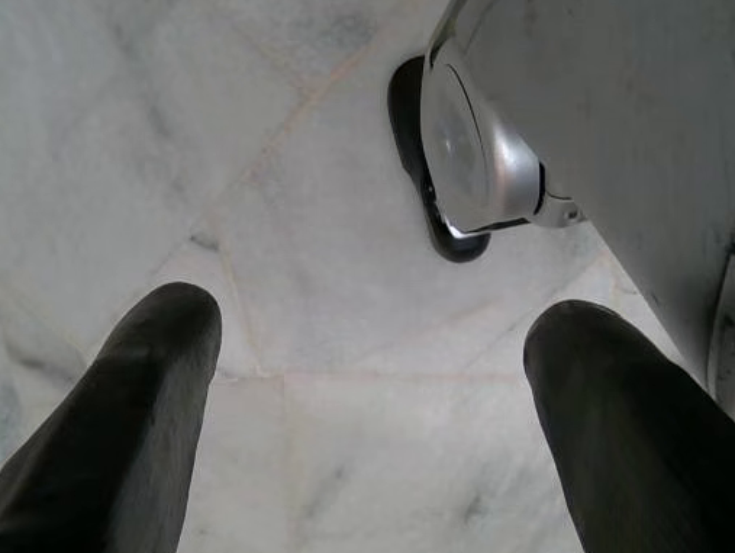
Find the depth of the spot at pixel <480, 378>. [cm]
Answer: The range from the camera to the spot at pixel <480, 378> is 63.7 cm.
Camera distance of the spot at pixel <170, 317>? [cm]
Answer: Looking through the camera, the spot at pixel <170, 317> is about 8.8 cm away.
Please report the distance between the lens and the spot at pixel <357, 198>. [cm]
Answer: Seen from the camera, the spot at pixel <357, 198> lies at a depth of 59.5 cm.
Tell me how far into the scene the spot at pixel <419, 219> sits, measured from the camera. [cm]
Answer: The range from the camera to the spot at pixel <419, 219> is 60.0 cm.
